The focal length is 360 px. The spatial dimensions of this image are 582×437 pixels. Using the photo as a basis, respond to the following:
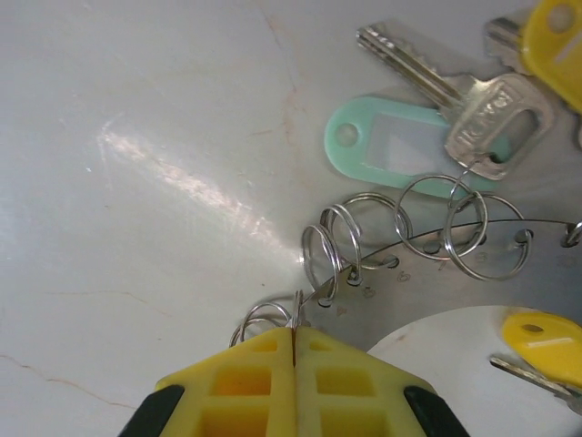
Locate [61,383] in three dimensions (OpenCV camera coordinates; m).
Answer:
(-0.106, 0.077, 0.165)

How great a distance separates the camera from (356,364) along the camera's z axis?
2.83 inches

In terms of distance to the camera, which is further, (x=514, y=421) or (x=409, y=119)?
(x=514, y=421)

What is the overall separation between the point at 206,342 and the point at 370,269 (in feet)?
0.234

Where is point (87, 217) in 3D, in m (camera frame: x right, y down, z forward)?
(-0.071, 0.000, 0.125)

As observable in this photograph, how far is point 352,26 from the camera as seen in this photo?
0.291ft

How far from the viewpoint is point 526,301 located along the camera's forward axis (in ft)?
0.357

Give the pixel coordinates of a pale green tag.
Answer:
(391,147)

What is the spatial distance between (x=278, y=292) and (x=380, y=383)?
6.2 cm

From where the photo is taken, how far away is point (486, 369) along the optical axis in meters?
0.122

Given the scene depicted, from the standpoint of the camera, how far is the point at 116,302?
0.139m

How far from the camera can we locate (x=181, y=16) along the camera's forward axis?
95 mm

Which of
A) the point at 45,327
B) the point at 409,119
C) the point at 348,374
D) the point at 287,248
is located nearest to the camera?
the point at 348,374

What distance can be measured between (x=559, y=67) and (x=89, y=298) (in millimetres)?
168

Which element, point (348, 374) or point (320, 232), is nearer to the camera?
point (348, 374)

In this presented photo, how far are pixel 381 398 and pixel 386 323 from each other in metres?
0.061

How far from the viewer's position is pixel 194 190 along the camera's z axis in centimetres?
11.4

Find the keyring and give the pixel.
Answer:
(448, 259)

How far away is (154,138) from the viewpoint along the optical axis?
10.9 centimetres
